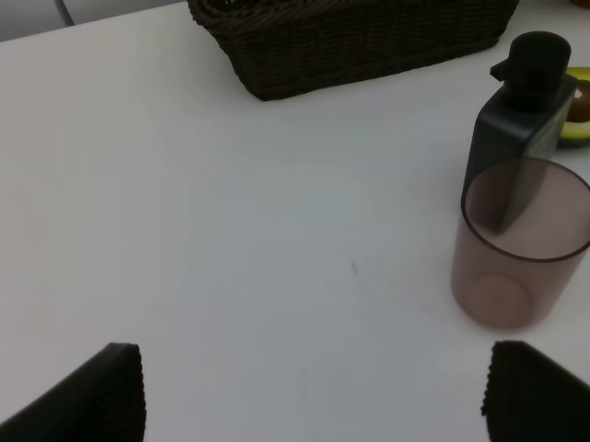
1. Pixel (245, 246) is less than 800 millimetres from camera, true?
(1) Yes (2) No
(1) Yes
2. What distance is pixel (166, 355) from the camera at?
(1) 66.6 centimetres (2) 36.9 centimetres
(2) 36.9 centimetres
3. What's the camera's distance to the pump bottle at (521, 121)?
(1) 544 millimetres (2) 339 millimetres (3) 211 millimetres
(2) 339 millimetres
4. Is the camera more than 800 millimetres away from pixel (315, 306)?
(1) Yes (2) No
(2) No
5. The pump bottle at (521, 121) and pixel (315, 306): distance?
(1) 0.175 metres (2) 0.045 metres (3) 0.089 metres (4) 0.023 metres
(1) 0.175 metres
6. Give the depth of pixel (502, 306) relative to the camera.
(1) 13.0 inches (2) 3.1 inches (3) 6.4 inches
(1) 13.0 inches
